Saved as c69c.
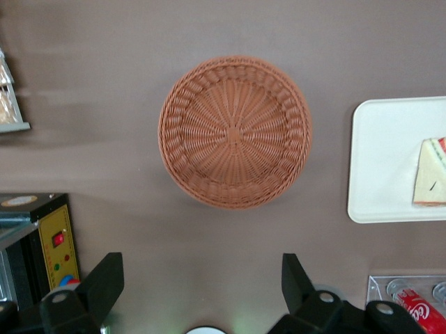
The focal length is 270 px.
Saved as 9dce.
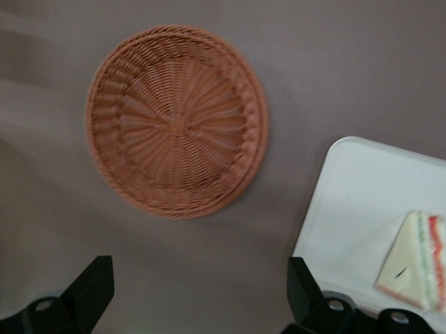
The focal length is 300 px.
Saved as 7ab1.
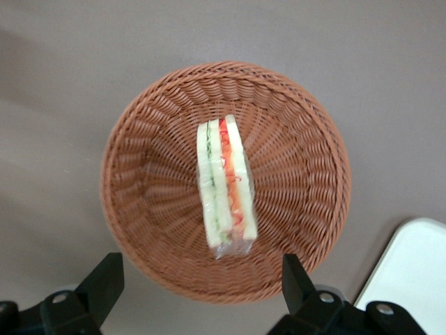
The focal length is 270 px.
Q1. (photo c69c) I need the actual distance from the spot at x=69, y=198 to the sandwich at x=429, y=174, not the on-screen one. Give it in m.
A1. distance from the spot at x=69, y=198 to the sandwich at x=429, y=174 is roughly 0.795 m

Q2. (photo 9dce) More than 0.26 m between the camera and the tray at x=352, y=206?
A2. Yes.

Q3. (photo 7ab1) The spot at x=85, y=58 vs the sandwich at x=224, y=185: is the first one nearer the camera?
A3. No.

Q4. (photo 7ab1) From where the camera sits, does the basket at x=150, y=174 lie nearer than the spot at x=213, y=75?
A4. No.

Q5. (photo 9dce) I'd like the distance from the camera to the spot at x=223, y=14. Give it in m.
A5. The spot at x=223, y=14 is at a depth of 0.467 m.

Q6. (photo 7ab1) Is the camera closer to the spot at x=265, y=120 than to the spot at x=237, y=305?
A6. Yes.

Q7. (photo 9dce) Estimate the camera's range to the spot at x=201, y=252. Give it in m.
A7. From where the picture was taken, the spot at x=201, y=252 is about 0.536 m away.

